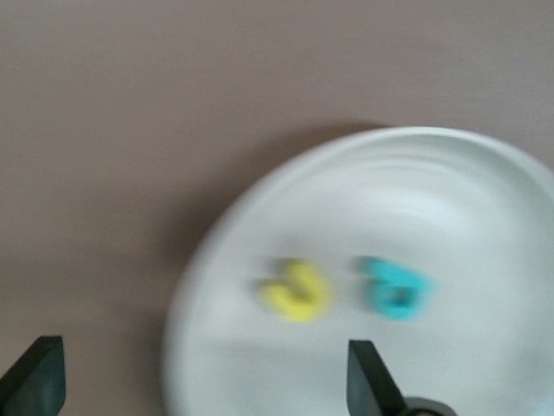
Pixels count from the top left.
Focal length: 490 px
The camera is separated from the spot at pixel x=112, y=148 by 7.7in.
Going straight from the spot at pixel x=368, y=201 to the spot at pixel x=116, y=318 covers 4.9in.
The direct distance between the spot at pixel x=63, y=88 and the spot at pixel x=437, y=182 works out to 6.6in.
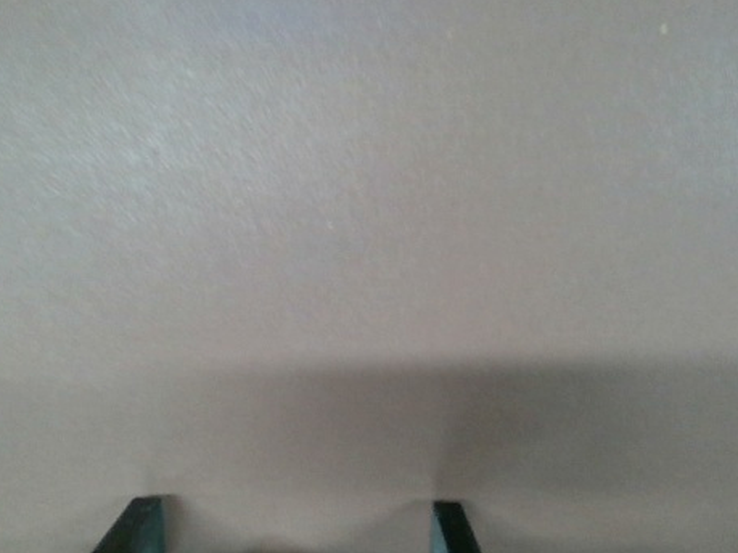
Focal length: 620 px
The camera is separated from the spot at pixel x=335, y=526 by 6.0in.
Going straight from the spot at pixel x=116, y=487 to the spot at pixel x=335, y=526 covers 2.2in.
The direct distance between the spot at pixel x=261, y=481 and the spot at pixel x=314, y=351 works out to 1.4in.
